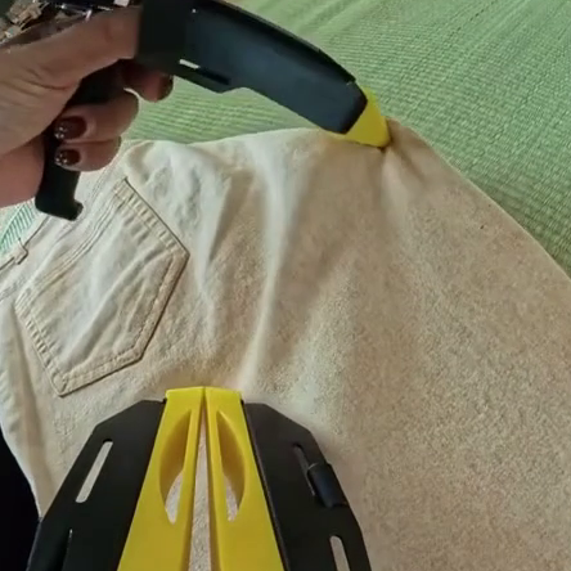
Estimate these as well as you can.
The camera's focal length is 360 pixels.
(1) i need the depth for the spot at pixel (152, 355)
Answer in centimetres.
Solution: about 21.9 centimetres
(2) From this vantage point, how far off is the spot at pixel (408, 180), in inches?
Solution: about 8.4 inches
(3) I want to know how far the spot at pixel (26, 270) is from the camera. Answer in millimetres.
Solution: about 337 millimetres
